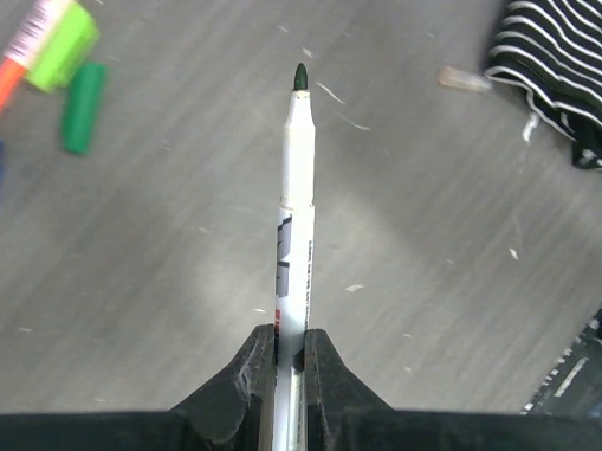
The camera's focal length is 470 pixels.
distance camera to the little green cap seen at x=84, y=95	21.3 cm
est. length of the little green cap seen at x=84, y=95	4.1 cm
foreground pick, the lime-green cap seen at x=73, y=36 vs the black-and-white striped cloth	the lime-green cap
